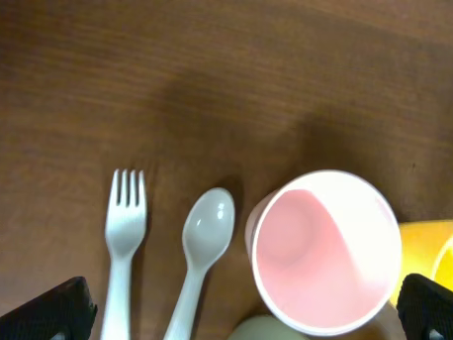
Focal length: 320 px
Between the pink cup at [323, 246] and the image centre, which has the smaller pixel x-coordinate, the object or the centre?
the centre
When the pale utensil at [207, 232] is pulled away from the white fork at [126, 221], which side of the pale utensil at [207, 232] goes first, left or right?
right
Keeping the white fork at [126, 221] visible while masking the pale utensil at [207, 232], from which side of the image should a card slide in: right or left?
right
